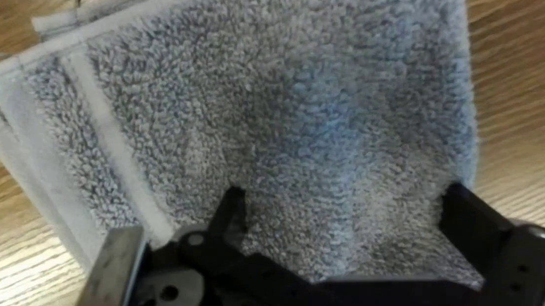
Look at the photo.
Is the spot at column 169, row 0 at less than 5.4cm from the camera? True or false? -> false
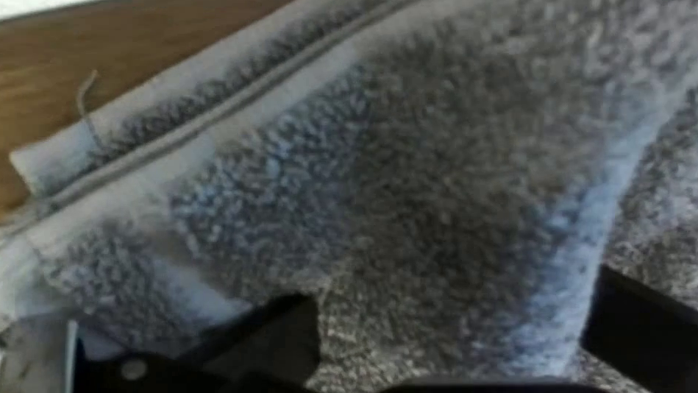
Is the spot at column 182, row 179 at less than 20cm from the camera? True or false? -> true
